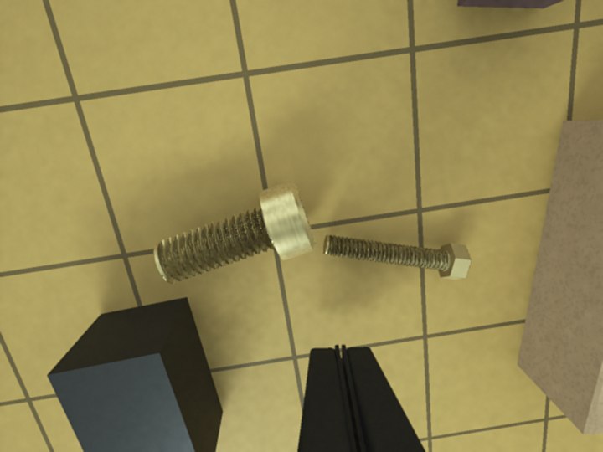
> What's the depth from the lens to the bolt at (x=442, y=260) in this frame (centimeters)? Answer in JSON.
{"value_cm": 10}
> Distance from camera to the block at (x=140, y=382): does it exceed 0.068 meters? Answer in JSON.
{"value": true}
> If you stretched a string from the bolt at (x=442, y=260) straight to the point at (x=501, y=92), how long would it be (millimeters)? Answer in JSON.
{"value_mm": 47}
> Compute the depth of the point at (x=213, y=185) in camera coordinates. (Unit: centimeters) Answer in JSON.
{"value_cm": 10}
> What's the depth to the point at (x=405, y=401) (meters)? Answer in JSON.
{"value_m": 0.13}
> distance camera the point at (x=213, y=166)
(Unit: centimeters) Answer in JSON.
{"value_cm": 10}
